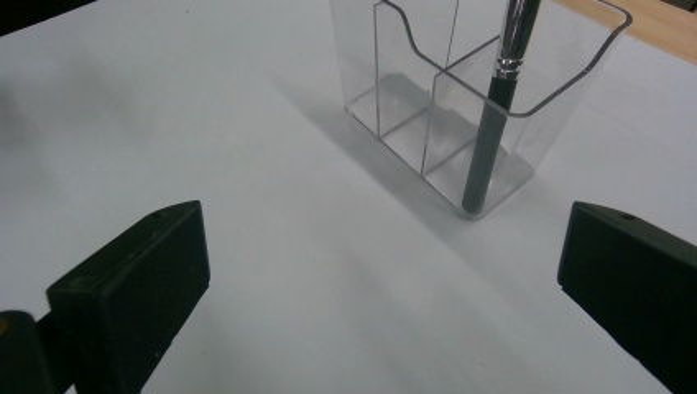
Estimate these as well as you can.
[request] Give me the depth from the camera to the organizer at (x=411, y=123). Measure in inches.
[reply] 7.6 inches
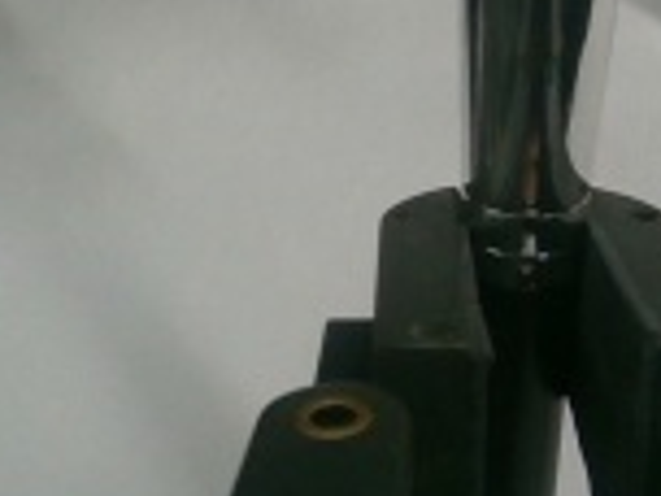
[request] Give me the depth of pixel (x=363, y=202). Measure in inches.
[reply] 10.0 inches
